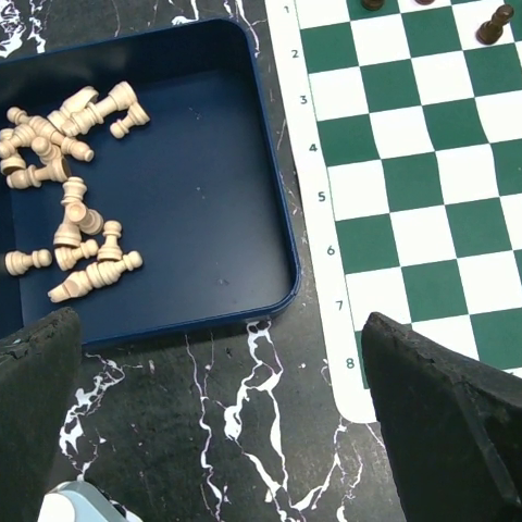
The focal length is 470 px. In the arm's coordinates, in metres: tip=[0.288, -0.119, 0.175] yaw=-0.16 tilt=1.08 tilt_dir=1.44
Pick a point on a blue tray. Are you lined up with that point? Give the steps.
Blue tray: pixel (183, 179)
Going straight down, the gripper lands at: (236, 341)
Offset right in the image ≈ -0.037 m
Offset up in the image ≈ 0.111 m
Image right, in the arm's axes = (cos(yaw), sin(yaw)) = (cos(-0.16), sin(-0.16)) = (0.987, -0.159)
Image up, in the arm's axes = (-sin(yaw), cos(yaw)) = (0.159, 0.987)
Move = offset right * image right + offset up * image up = -0.037 * (0.987, -0.159) + 0.111 * (0.159, 0.987) = (-0.019, 0.115) m
New position = tip + move = (0.288, -0.119) + (-0.019, 0.115) = (0.269, -0.004) m
Distance to move = sqrt((-0.019)^2 + 0.115^2) = 0.117 m
Lined up (within 0.02 m)? 0.117 >= 0.02, so no
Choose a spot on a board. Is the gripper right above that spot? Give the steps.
Board: pixel (496, 158)
Going straight down, the gripper lands at: (236, 341)
Offset right in the image ≈ 0.176 m
Offset up in the image ≈ 0.121 m
Image right, in the arm's axes = (cos(yaw), sin(yaw)) = (cos(-0.16), sin(-0.16)) = (0.987, -0.159)
Image up, in the arm's axes = (-sin(yaw), cos(yaw)) = (0.159, 0.987)
Move = offset right * image right + offset up * image up = 0.176 * (0.987, -0.159) + 0.121 * (0.159, 0.987) = (0.193, 0.091) m
New position = tip + move = (0.288, -0.119) + (0.193, 0.091) = (0.481, -0.028) m
Distance to move = sqrt(0.193^2 + 0.091^2) = 0.213 m
Lined up (within 0.02 m)? 0.213 >= 0.02, so no
